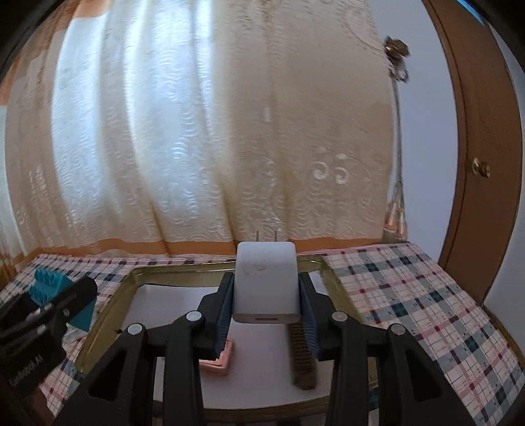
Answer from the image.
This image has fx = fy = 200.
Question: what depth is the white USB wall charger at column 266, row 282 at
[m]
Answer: Around 0.106 m.

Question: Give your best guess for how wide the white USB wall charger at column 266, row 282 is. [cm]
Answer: I'd put it at 3.6 cm.

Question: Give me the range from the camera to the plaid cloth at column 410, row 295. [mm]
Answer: 234 mm, roughly.

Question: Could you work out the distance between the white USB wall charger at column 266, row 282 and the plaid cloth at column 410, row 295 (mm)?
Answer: It's about 265 mm.

